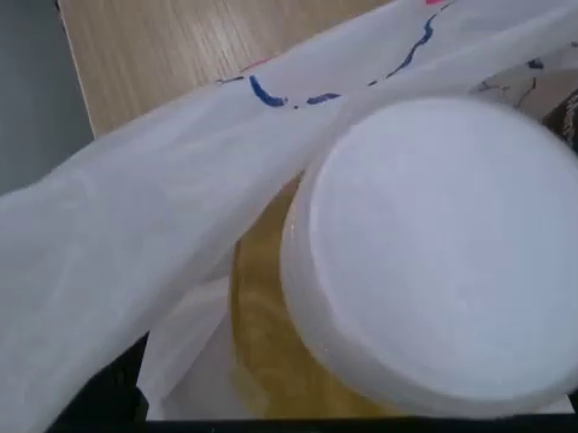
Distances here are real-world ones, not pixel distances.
how far away is the point at (155, 101) from the point at (273, 40)
Tell me briefly.
=> Best guess: 0.107 m.
How much distance separates the camera from the point at (155, 101)? Tell me briefly.
=> The camera is 0.282 m from the point at (155, 101).
distance the point at (81, 17) and the point at (113, 65)
Tell me briefly.
=> Somewhere around 0.054 m.
Compute the norm of the vector from the point at (184, 53) to the point at (113, 101). Tell me briefly.
=> About 0.066 m, straight-line.
Depth estimate for the point at (81, 17), please. Tell me briefly.
=> 0.304 m from the camera.
Give me the range from the camera to the point at (113, 101). Tell me briefly.
=> Looks like 0.279 m.
